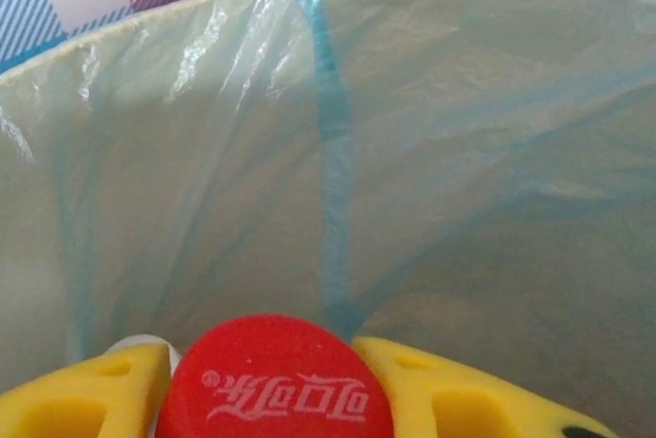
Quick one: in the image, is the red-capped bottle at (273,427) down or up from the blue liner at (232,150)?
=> down
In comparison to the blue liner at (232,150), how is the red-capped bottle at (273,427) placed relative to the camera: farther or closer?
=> closer
